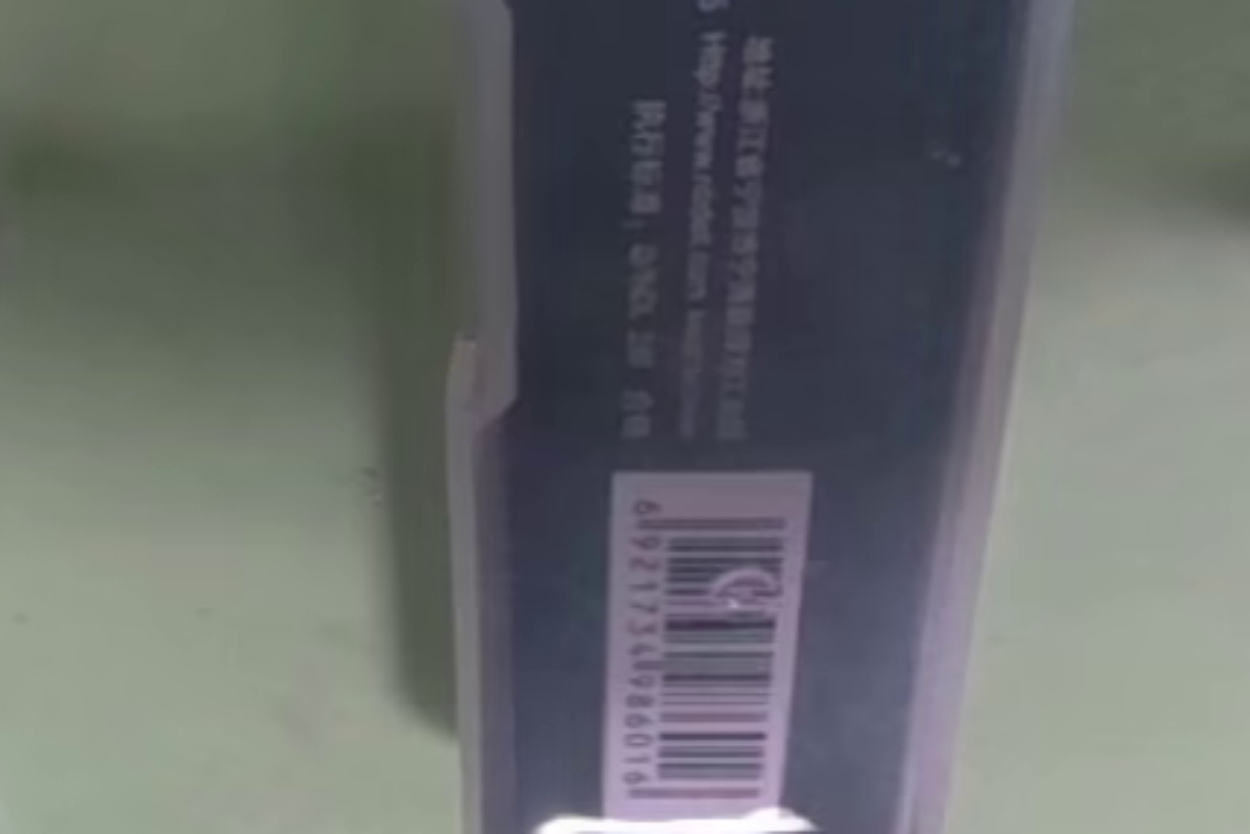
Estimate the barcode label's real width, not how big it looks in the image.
0.013 m
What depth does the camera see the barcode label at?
0.126 m
